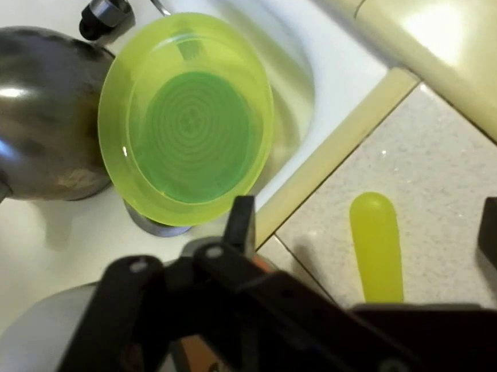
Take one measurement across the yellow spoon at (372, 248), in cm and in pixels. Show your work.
True span ~ 2.1 cm
Edge pixels: (355, 251), (399, 244)
Span in pixels = sqrt((399 - 355)**2 + (251 - 244)**2) = 45 px
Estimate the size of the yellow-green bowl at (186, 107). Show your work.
True span ~ 18.6 cm
Edge pixels: (185, 13), (185, 225)
Span in pixels = 225 - 13 = 212 px
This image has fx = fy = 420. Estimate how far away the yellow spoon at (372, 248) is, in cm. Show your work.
Depth = focal length * true span / span in pixels = 420 * 2.1 / 45 = 19.6 cm
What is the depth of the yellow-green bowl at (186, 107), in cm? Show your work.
Depth = focal length * true span / span in pixels = 420 * 18.6 / 212 = 36.8 cm
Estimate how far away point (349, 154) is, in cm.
21.3
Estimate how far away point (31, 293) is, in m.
0.487
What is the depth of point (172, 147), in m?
0.396
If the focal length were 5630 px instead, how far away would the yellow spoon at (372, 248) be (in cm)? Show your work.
Depth = focal length * true span / span in pixels = 5630 * 2.1 / 45 = 262.7 cm
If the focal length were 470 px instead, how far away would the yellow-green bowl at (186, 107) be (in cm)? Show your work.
Depth = focal length * true span / span in pixels = 470 * 18.6 / 212 = 41.2 cm
